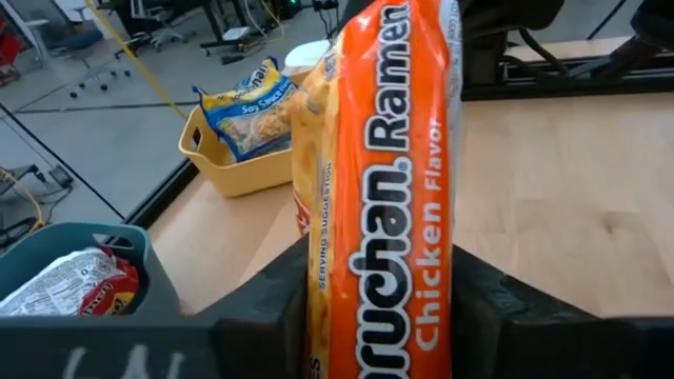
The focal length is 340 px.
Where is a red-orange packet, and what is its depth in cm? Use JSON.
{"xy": [382, 206], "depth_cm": 7.0}
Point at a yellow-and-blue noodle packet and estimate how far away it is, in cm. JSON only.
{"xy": [246, 116], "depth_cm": 38.9}
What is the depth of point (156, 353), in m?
0.036
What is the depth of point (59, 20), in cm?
386.2
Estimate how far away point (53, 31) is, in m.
3.876
